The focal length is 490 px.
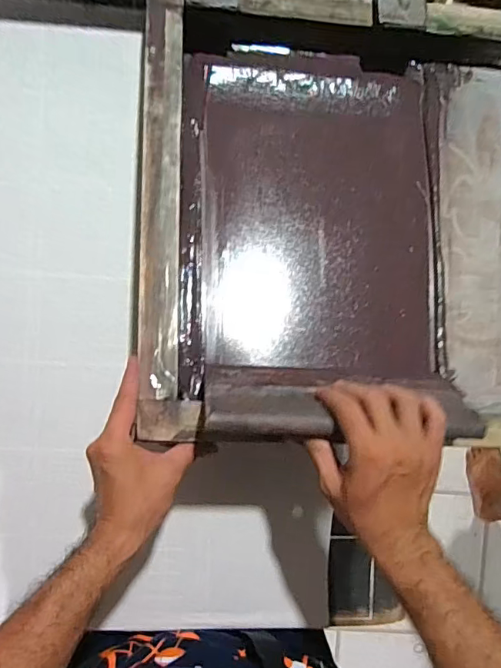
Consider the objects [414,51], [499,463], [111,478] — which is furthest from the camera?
[499,463]

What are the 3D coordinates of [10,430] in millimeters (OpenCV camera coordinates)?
(-276, 113, 552)

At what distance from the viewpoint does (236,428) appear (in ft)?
1.349

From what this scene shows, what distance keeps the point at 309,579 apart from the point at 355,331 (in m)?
0.298

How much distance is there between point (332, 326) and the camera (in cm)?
54.1

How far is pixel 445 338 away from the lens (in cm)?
54.1

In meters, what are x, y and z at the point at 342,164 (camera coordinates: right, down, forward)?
(0.100, -0.176, 0.586)

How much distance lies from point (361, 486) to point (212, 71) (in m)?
0.468

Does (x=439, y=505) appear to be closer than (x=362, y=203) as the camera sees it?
No

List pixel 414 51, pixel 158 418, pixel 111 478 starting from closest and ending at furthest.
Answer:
pixel 111 478 → pixel 158 418 → pixel 414 51

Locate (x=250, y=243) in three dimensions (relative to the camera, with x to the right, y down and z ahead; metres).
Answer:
(0.000, -0.090, 0.552)

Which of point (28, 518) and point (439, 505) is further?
point (439, 505)

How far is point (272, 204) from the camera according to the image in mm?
566

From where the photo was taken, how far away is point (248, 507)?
1.856 feet

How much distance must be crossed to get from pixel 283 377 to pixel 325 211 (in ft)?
0.665

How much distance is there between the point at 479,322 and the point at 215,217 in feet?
1.001

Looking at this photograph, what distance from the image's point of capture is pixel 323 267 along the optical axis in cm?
55.6

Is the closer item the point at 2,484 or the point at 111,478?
the point at 111,478

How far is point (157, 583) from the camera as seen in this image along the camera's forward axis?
52.8cm

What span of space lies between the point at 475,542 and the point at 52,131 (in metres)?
1.378

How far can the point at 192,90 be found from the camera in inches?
22.97

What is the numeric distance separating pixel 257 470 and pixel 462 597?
0.885 feet

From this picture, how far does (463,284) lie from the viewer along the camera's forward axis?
0.567 meters
